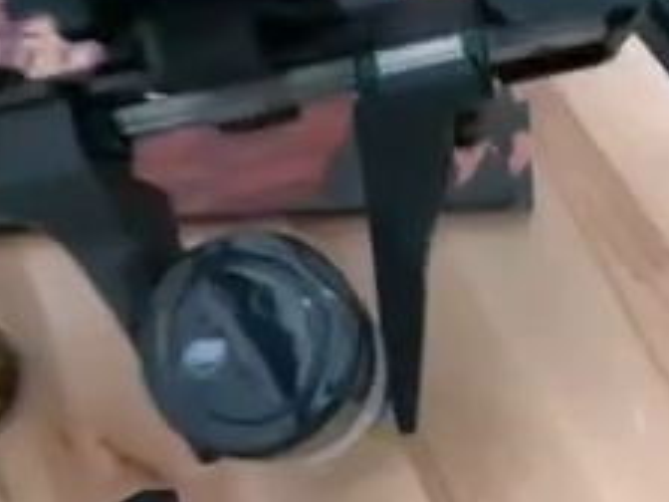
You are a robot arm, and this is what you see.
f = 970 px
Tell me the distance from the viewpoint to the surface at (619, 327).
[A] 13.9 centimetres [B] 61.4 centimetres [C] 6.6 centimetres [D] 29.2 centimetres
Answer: D
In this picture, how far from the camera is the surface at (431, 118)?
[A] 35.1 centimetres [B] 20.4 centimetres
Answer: B
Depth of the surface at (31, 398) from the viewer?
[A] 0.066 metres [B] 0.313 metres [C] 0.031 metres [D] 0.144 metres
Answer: B
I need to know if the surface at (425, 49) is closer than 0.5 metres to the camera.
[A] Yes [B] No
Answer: A
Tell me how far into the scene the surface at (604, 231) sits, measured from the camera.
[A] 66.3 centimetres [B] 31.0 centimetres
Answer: B
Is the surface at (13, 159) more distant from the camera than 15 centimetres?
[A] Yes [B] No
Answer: A
